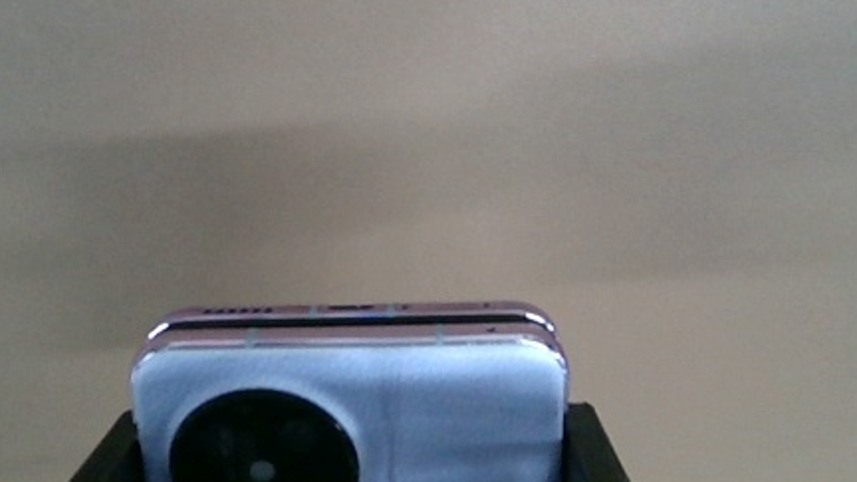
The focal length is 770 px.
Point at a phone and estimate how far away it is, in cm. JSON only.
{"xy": [354, 461], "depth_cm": 12.5}
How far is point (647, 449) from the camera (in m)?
0.353
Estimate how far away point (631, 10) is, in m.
0.261
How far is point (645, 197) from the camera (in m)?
0.294
